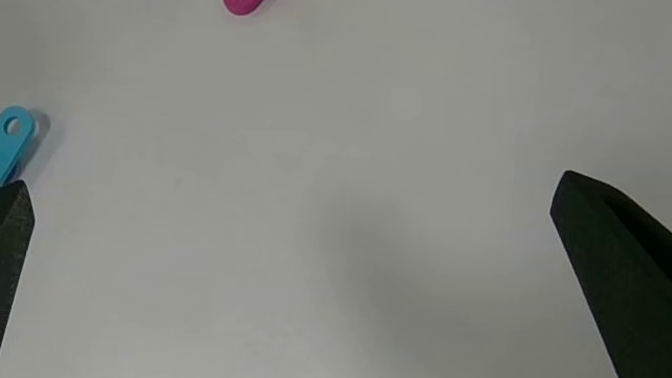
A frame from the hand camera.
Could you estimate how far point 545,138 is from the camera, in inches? About 11.3 in from the camera.
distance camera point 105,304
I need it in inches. Close to 11.3 in.
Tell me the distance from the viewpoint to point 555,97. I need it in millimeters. Its depth is about 292 mm.
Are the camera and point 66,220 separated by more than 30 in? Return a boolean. false
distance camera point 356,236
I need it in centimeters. About 28.4 cm.
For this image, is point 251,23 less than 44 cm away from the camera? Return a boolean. true
